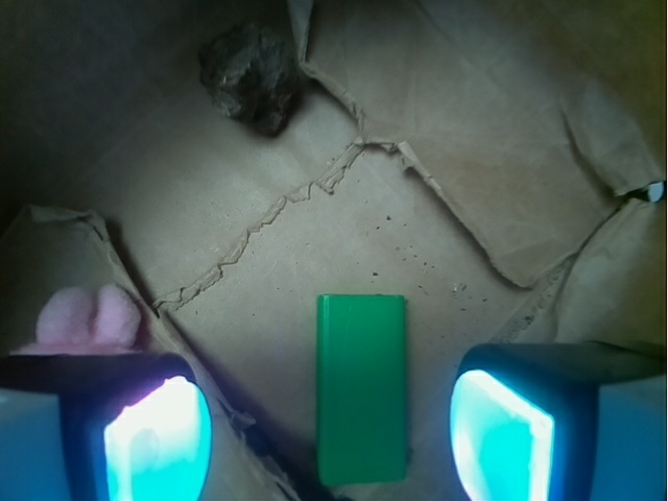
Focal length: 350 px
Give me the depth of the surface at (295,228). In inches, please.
I'd estimate 5 in.
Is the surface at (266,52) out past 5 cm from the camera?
yes
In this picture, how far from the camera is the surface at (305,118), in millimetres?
The camera is 138 mm from the surface at (305,118).
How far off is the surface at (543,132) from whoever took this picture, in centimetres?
Roughly 14 cm.
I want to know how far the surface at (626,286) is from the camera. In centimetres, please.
Somewhere near 11 cm.
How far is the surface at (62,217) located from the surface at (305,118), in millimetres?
Around 96 mm.
